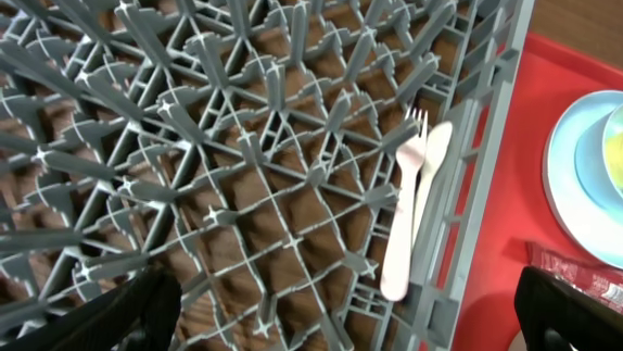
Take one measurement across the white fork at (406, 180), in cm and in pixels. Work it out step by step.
True size ≈ 17.9 cm
Opposite edges: (391, 300), (416, 108)
Size in the image = √((416 − 391)² + (300 − 108)²) = 194 px
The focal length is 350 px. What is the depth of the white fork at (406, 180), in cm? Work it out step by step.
Distance from the camera = focal length × true size ÷ size in the image = 350 × 17.9 ÷ 194 = 32.3 cm
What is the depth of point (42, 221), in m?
0.278
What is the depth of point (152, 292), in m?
0.084
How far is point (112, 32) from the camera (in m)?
0.309
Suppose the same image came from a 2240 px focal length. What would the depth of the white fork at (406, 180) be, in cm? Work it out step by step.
Distance from the camera = focal length × true size ÷ size in the image = 2240 × 17.9 ÷ 194 = 206.7 cm
